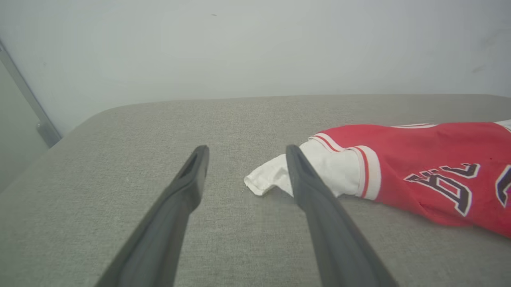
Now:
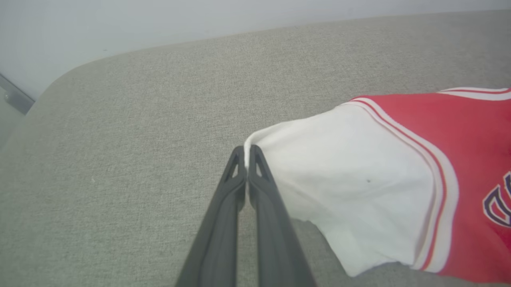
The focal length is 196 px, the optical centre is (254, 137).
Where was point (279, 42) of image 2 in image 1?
[280, 103]
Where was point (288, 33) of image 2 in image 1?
[286, 98]
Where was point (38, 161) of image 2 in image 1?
[79, 164]
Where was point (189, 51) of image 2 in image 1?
[212, 103]
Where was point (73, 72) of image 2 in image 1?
[116, 109]
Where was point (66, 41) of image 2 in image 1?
[109, 89]
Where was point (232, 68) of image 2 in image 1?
[244, 116]
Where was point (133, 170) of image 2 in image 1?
[162, 174]
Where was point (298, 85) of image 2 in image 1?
[292, 129]
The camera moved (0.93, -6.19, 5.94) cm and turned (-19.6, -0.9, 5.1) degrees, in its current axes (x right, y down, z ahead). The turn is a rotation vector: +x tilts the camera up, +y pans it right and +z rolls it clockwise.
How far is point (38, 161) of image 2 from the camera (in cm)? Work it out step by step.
Same point in image 1: (79, 164)
Lens distortion: too large to triangulate
Depth by eye ≈ 22.0 cm
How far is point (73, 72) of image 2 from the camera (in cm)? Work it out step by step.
Same point in image 1: (116, 109)
Lens distortion: too large to triangulate
Depth by eye ≈ 33.6 cm
